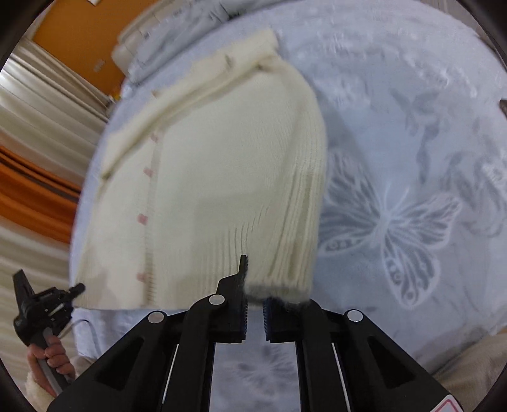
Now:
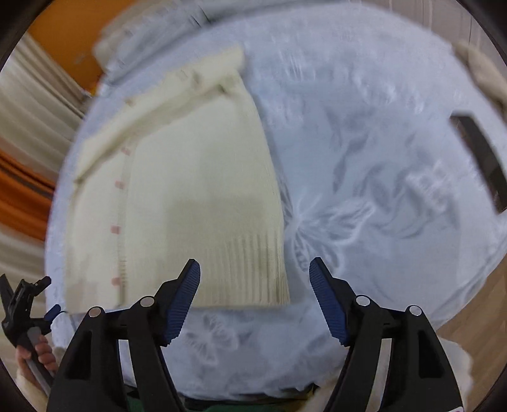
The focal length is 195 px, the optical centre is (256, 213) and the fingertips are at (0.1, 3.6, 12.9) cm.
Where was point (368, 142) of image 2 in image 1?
[441, 128]
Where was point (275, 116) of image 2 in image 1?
[335, 96]
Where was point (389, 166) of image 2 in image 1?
[466, 155]
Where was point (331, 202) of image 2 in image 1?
[420, 197]
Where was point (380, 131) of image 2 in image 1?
[449, 116]
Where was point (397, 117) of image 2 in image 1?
[458, 100]
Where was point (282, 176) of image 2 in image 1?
[360, 164]
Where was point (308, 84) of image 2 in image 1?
[361, 64]
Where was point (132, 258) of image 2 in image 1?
[160, 253]
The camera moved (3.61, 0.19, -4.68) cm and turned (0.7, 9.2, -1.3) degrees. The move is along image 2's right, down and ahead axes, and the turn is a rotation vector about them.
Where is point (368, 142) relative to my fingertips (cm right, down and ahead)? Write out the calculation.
Same point in image 1: (441, 128)
Lens distortion: too large to triangulate
Depth by eye ≈ 18.4 cm
Right of the camera ≈ 12.7 cm
Down from the camera ≈ -8.0 cm
Offset = (right, down, depth) − fingertips = (12.7, -8.0, 18.4) − (0.1, 3.6, 12.9) = (12.6, -11.6, 5.5) cm
Is that point where the fingertips would close? no
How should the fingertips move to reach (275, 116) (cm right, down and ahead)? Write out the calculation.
Same point in image 1: (335, 96)
Lens distortion: too large to triangulate
Depth by eye ≈ 23.5 cm
Right of the camera ≈ 2.5 cm
Down from the camera ≈ -12.9 cm
Offset = (right, down, depth) − fingertips = (2.5, -12.9, 23.5) − (0.1, 3.6, 12.9) = (2.4, -16.5, 10.6) cm
Is that point where the fingertips would close? no
